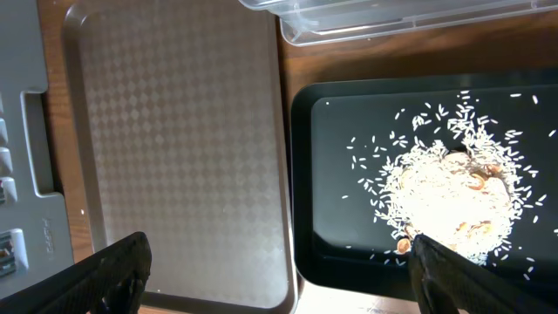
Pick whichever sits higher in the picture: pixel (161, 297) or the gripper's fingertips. The gripper's fingertips
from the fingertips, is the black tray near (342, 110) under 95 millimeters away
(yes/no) No
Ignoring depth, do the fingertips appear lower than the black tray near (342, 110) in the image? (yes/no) Yes
